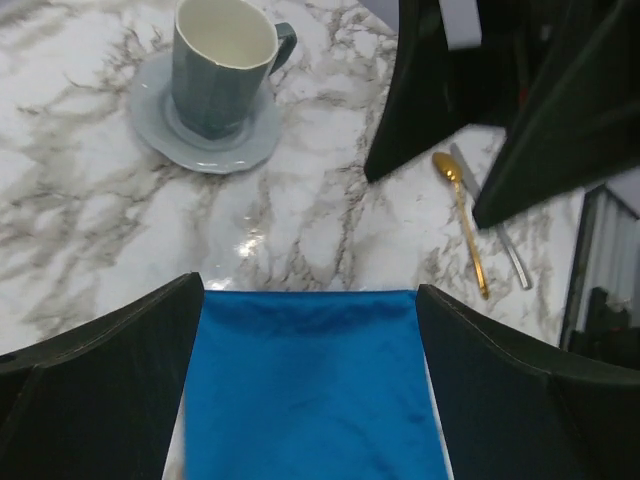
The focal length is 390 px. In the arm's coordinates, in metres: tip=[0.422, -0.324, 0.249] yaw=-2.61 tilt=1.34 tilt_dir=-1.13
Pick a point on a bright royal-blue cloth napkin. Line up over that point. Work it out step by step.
Bright royal-blue cloth napkin: at (307, 389)
Spot straight below the gripper: (224, 369)
Offset right in the picture ≈ 0.076 m
Offset up in the picture ≈ -0.012 m
Picture right, in the arm's axes = (cos(yaw), sin(yaw)) = (cos(-2.61), sin(-2.61)) = (-0.862, -0.507)
Picture up, in the arm's axes = (-sin(yaw), cos(yaw)) = (0.507, -0.862)
Move = offset right × picture right + offset up × picture up = 0.076 × (-0.862, -0.507) + (-0.012) × (0.507, -0.862) = (-0.072, -0.028) m
Goal = tip + move = (0.422, -0.324) + (-0.072, -0.028) = (0.350, -0.352) m
Length of the move = √((-0.072)² + (-0.028)²) = 0.077 m
Lined up before moving (within 0.02 m)? 0.077 ≥ 0.02, so no
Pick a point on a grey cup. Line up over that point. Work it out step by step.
Grey cup: at (227, 45)
Spot straight below the gripper: (224, 369)
Offset right in the picture ≈ -0.040 m
Offset up in the picture ≈ 0.243 m
Picture right, in the arm's axes = (cos(yaw), sin(yaw)) = (cos(-2.61), sin(-2.61)) = (-0.862, -0.507)
Picture up, in the arm's axes = (-sin(yaw), cos(yaw)) = (0.507, -0.862)
Move = offset right × picture right + offset up × picture up = -0.040 × (-0.862, -0.507) + 0.243 × (0.507, -0.862) = (0.158, -0.189) m
Goal = tip + move = (0.422, -0.324) + (0.158, -0.189) = (0.580, -0.513) m
Length of the move = √(0.158² + (-0.189)²) = 0.246 m
Lined up before moving (within 0.02 m)? 0.246 ≥ 0.02, so no
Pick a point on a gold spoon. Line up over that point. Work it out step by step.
Gold spoon: at (445, 164)
Spot straight below the gripper: (224, 369)
Offset right in the picture ≈ 0.263 m
Offset up in the picture ≈ 0.278 m
Picture right, in the arm's axes = (cos(yaw), sin(yaw)) = (cos(-2.61), sin(-2.61)) = (-0.862, -0.507)
Picture up, in the arm's axes = (-sin(yaw), cos(yaw)) = (0.507, -0.862)
Move = offset right × picture right + offset up × picture up = 0.263 × (-0.862, -0.507) + 0.278 × (0.507, -0.862) = (-0.086, -0.373) m
Goal = tip + move = (0.422, -0.324) + (-0.086, -0.373) = (0.336, -0.697) m
Length of the move = √((-0.086)² + (-0.373)²) = 0.383 m
Lined up before moving (within 0.02 m)? 0.383 ≥ 0.02, so no
